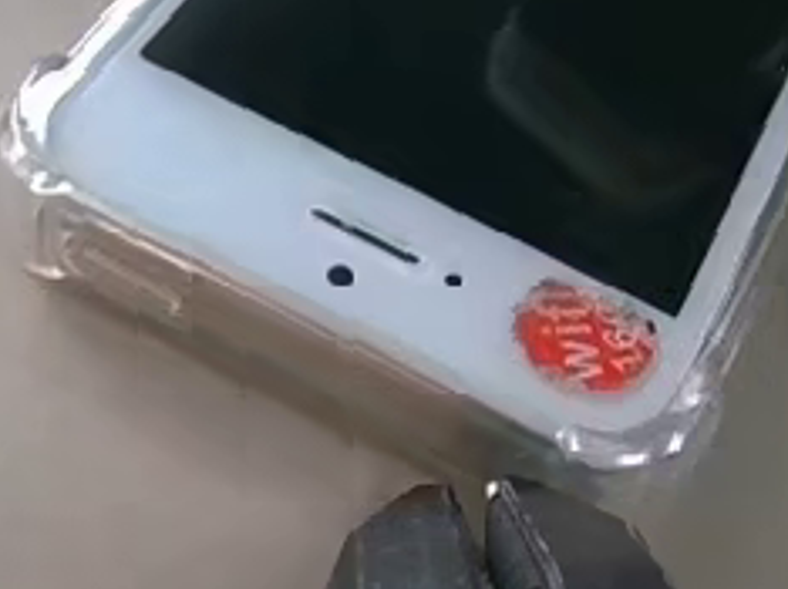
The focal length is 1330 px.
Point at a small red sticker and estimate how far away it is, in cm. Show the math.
Location: (584, 338)
Edge pixels: (516, 308), (649, 374)
Apparent size = sqrt((649 - 516)**2 + (374 - 308)**2) = 148 px
Physical size ~ 1.2 cm
Depth = focal length * physical size / apparent size = 1330 * 1.2 / 148 = 10.8 cm
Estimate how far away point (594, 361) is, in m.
0.106
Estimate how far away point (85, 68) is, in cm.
11.7
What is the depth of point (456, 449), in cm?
10.7
